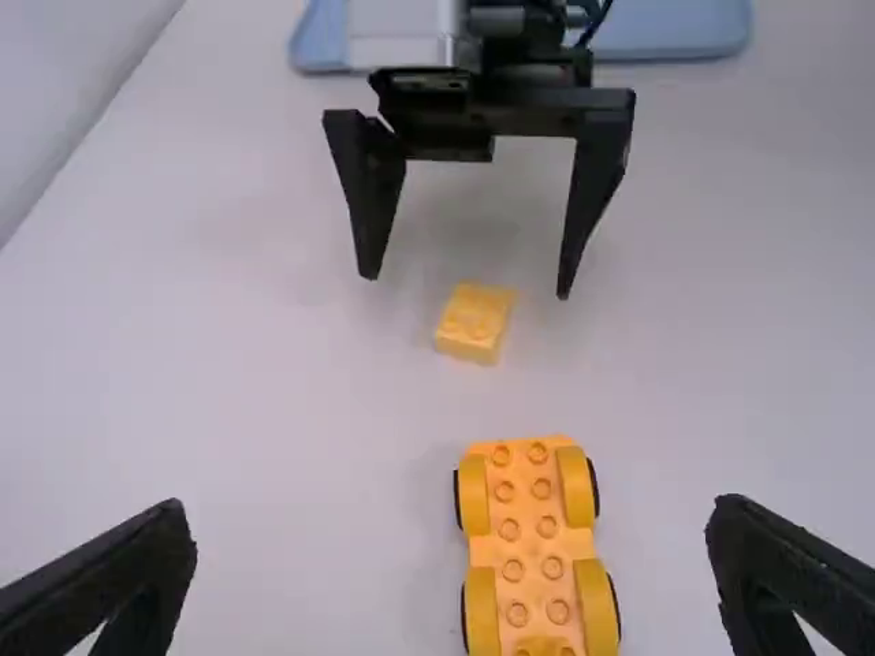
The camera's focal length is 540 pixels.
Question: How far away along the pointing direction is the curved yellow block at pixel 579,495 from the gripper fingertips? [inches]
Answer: 4 in

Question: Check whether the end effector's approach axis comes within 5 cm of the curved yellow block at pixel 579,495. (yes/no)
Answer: no

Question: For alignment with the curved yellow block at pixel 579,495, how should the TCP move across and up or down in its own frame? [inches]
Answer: right by 2 in and down by 3 in

